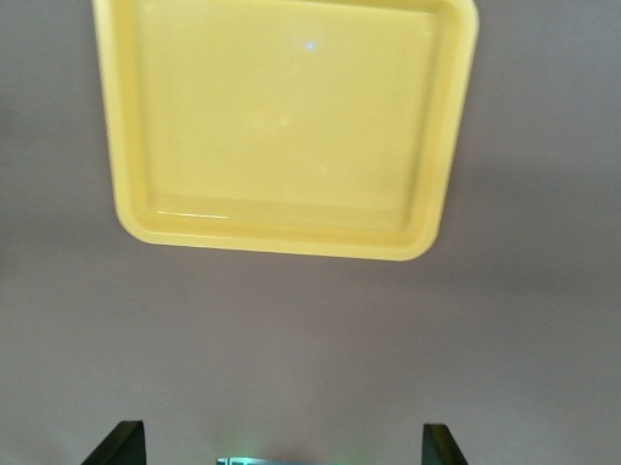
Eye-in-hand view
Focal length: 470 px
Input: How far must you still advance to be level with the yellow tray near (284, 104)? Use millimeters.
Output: 326 millimeters
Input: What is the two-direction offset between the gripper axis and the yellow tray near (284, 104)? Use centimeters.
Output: 2.2 centimeters to the left / 18.1 centimeters up
